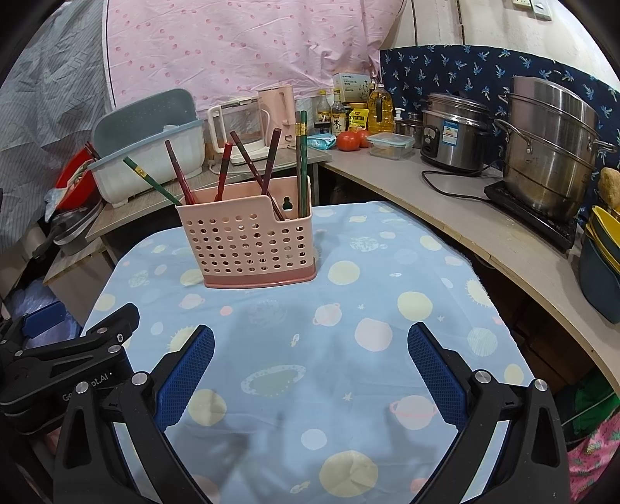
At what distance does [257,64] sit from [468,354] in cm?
113.5

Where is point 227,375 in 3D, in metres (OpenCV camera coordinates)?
(-0.100, 0.135, 0.250)

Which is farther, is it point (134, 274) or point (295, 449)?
point (134, 274)

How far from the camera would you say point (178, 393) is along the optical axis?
0.208 ft

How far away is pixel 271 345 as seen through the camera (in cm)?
28.3

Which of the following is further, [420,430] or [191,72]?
[191,72]

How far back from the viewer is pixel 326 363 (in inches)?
10.23

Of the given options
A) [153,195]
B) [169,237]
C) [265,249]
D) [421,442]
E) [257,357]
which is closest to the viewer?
[421,442]

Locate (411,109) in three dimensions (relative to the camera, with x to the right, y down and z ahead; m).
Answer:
(0.511, -0.776, 0.975)

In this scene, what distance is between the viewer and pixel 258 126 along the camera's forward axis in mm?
900

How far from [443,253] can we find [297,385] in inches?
13.56

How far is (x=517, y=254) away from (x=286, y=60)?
1085 millimetres

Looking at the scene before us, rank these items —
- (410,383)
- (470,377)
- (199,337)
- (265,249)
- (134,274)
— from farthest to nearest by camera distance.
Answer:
(134,274)
(265,249)
(410,383)
(199,337)
(470,377)

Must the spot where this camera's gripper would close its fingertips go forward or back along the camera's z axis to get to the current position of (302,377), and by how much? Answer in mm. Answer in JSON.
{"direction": "forward", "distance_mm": 117}

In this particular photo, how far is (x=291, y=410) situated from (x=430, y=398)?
15.1 cm

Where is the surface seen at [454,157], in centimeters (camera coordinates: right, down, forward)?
(45.9, -33.2, 62.4)

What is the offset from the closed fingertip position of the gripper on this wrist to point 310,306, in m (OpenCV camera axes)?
(-0.002, 0.026, 0.201)

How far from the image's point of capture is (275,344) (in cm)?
28.4

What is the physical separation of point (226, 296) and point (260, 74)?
939mm

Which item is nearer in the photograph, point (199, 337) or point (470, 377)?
point (470, 377)

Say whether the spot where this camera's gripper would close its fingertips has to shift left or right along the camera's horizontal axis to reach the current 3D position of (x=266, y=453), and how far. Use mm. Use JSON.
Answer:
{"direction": "left", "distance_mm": 46}

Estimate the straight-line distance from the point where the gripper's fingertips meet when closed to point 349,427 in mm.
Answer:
151

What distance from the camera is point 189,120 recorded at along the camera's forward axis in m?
0.679

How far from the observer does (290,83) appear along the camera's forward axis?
0.859 m

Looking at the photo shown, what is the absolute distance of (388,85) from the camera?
0.993 m

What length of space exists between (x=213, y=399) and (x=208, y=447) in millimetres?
60

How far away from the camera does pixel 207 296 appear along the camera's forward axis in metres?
0.354
